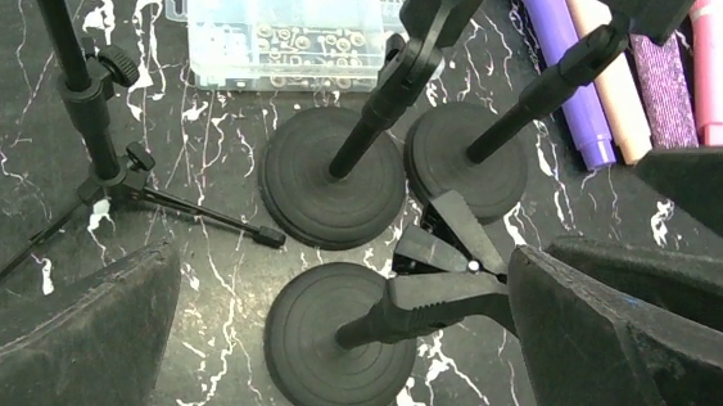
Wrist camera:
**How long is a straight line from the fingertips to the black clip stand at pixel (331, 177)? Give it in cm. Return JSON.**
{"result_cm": 27.5}

